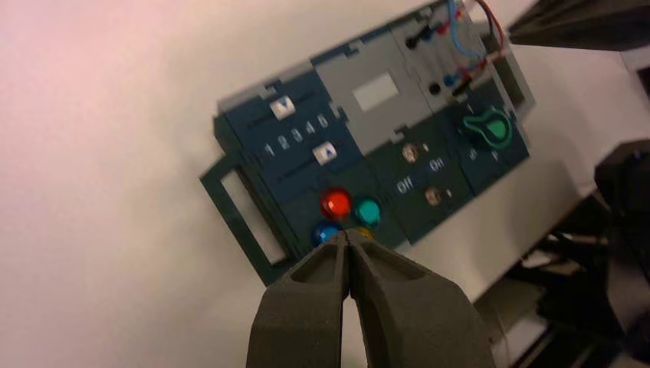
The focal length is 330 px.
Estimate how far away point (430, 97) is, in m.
0.36
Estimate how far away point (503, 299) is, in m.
0.65
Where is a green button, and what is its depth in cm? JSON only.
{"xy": [366, 211], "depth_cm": 32.5}
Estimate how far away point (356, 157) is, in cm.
33.4
